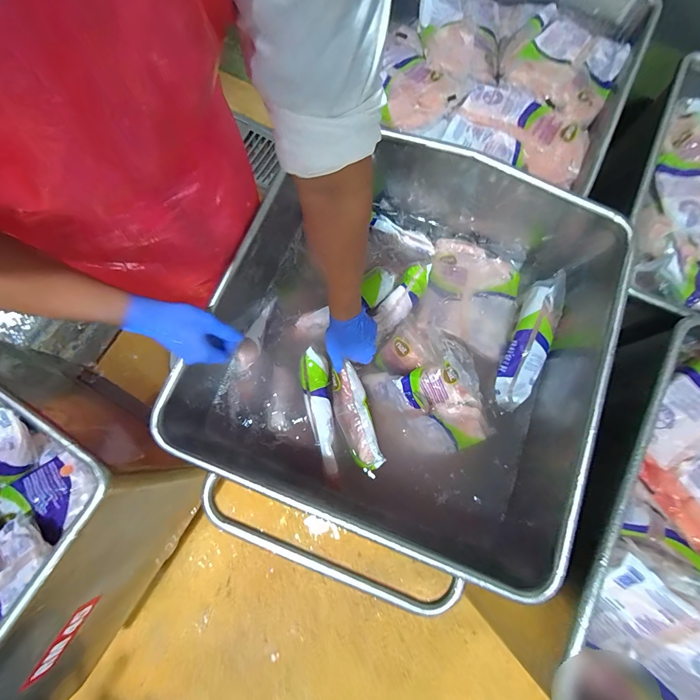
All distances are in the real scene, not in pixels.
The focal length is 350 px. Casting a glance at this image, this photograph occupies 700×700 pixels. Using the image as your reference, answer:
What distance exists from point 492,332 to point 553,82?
1.930 feet

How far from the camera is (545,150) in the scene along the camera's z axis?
75.5cm

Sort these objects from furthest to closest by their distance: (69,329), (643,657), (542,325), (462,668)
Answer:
(69,329) > (462,668) > (542,325) > (643,657)

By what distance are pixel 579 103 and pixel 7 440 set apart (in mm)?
1595

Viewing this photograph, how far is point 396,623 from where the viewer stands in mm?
1067

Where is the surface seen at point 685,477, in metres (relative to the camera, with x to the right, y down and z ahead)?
(0.525, 0.199, 0.541)

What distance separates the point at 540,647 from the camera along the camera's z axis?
0.528 meters

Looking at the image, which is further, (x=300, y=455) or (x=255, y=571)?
(x=255, y=571)

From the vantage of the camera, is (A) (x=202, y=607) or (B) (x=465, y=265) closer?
(B) (x=465, y=265)

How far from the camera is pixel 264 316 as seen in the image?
80.2cm

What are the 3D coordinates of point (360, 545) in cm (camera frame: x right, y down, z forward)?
(3.5, 63.4, 112.2)

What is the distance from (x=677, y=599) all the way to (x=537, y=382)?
1.291 feet

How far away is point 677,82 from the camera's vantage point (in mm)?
760

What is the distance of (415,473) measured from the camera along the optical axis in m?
0.744

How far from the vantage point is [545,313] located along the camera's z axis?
2.445 ft

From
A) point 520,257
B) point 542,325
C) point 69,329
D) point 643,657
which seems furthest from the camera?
point 69,329

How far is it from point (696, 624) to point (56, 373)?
52.55 inches

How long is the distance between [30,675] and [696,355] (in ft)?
4.097

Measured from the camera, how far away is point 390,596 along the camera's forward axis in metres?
0.526

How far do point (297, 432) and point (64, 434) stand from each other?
39.1 centimetres

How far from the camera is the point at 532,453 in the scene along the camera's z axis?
2.314 feet

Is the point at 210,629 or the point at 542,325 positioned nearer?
the point at 542,325

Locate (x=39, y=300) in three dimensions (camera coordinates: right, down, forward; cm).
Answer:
(-32.5, -5.2, 36.1)
